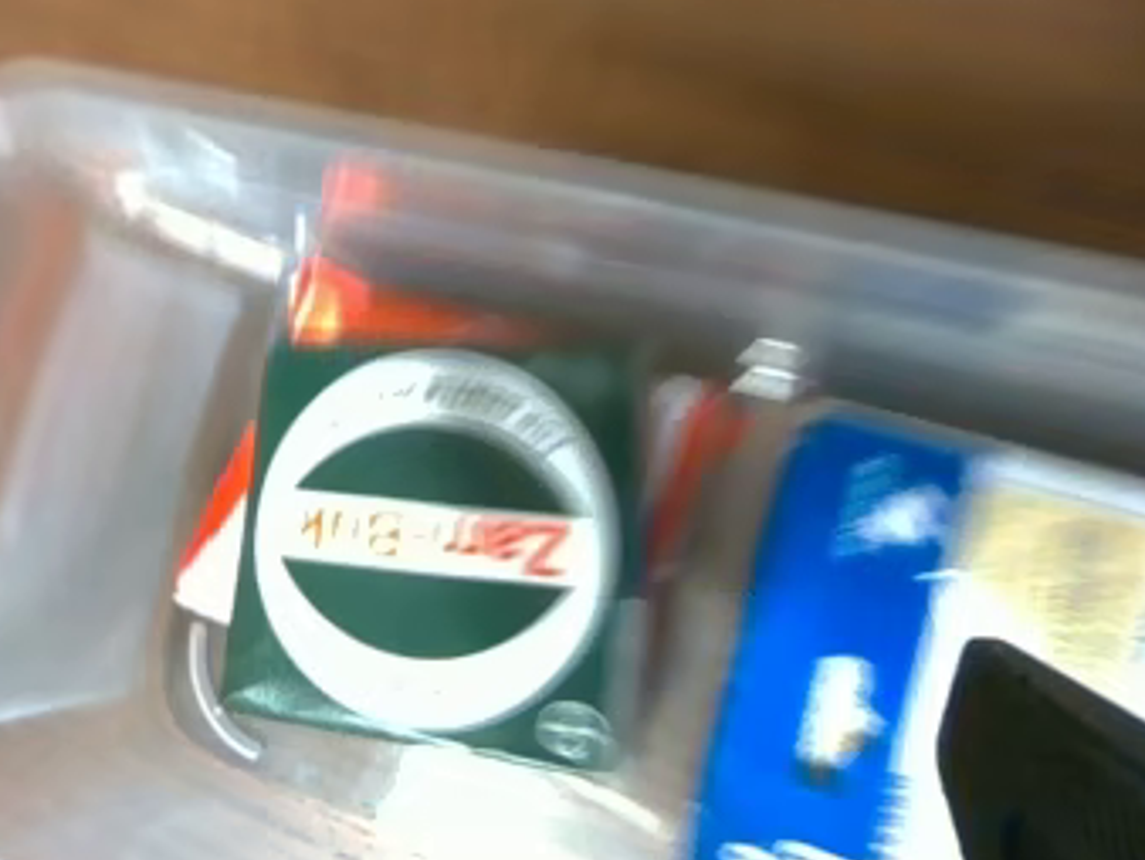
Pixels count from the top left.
The green Zam-Buk box: how wide?
1. 6.2cm 2. 10.8cm
Answer: 1
